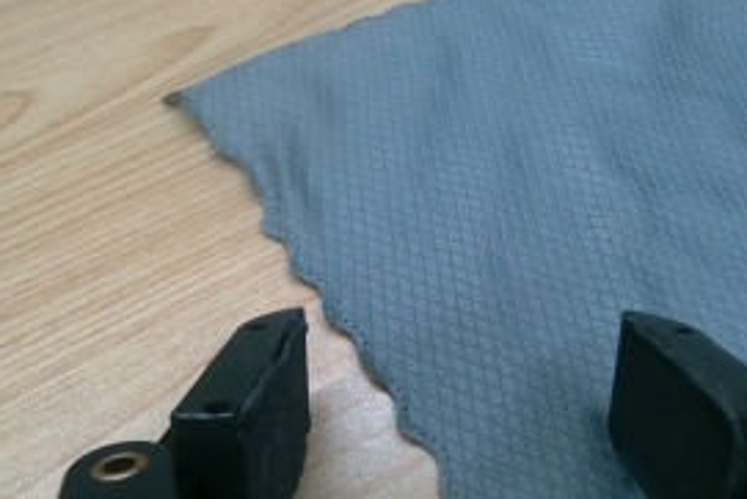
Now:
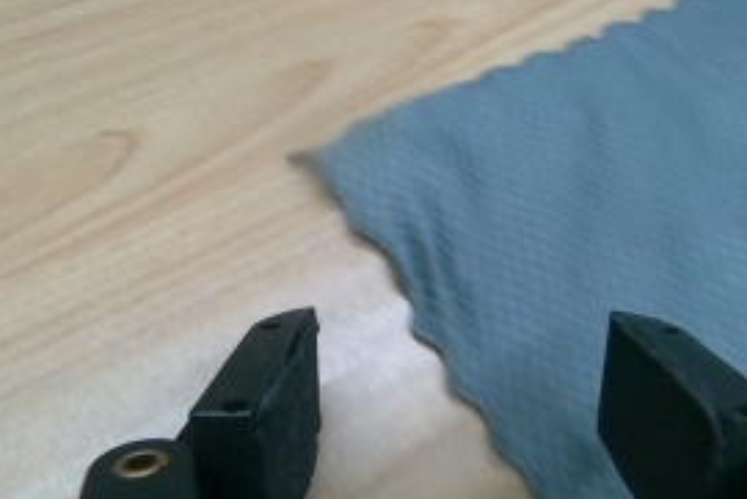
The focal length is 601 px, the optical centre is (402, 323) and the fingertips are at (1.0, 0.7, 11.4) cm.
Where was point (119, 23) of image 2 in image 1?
[27, 9]
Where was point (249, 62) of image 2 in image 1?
[138, 30]
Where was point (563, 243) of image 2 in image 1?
[409, 152]
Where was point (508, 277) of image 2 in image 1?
[355, 181]
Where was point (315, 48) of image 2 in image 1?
[200, 16]
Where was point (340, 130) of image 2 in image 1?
[212, 73]
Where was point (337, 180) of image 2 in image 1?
[204, 113]
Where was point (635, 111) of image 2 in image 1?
[488, 43]
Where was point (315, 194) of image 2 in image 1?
[186, 129]
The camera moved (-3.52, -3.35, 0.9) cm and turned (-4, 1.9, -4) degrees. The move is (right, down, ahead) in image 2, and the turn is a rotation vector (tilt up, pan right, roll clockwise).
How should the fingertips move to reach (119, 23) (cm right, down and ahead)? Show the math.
Match in image 1: (27, 9)
Lens distortion: small
Corrected for the turn = (27, 9) rotated by (4, -1.9, 4) degrees = (8, -82)
Parallax in x = 8 - 119 = -111 px
Pixels from centre = 8 - 402 = -394 px
Depth = (focal length * move right - pixels from centre * move ahead) / parallax = (601 * (-3.52) - (-394) * 0.9) / (-111) = (-2115.52 - (-354.6)) / (-111) = -1760.92 / (-111) = 15.9 cm
Right of the camera = (x - centre x) * depth / focal length = (119 - 402) * 15.9 / 601 = -7.5 cm
Down from the camera = (y - centre y) * depth / focal length = (23 - 323) * 15.9 / 601 = -7.9 cm
Offset = (right, down, depth) - fingertips = (-7.5, -7.9, 15.9) - (1.0, 0.7, 11.4) = (-8.5, -8.6, 4.5) cm
Would closing now pinch that exact spot? no
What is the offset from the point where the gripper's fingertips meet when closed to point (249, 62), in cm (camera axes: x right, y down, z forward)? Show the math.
Match in image 1: (138, 30)
Lens distortion: small
Corrected for the turn = (138, 30) rotated by (4, -1.9, 4) degrees = (127, -49)
Parallax in x = 127 - 249 = -122 px
Pixels from centre = 127 - 402 = -275 px
Depth = (focal length * move right - pixels from centre * move ahead) / parallax = (601 * (-3.52) - (-275) * 0.9) / (-122) = (-2115.52 - (-247.5)) / (-122) = -1868.02 / (-122) = 15.3 cm
Right of the camera = (x - centre x) * depth / focal length = (249 - 402) * 15.3 / 601 = -3.9 cm
Down from the camera = (y - centre y) * depth / focal length = (62 - 323) * 15.3 / 601 = -6.6 cm
Offset = (right, down, depth) - fingertips = (-3.9, -6.6, 15.3) - (1.0, 0.7, 11.4) = (-4.9, -7.3, 3.9) cm
Would closing now pinch that exact spot? no
